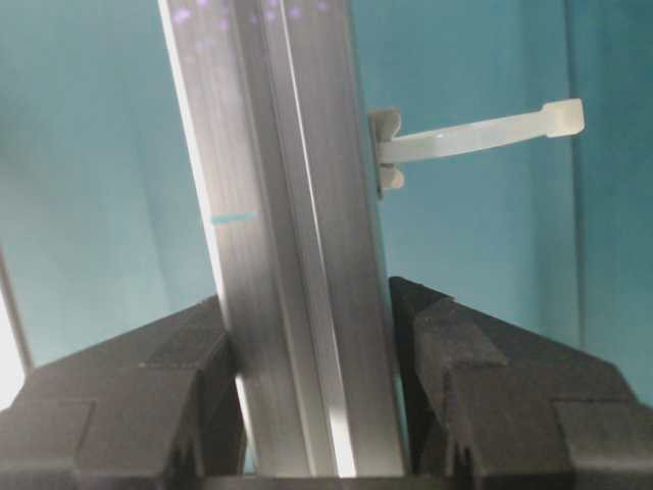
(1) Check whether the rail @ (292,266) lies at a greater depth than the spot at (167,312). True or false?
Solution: false
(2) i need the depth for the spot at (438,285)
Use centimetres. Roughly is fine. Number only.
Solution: 52
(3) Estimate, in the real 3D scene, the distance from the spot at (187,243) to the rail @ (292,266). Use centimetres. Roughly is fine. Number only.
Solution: 44
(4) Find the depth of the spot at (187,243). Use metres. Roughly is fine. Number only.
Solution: 0.54
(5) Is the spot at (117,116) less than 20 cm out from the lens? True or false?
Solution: false
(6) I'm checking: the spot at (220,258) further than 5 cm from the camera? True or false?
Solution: true
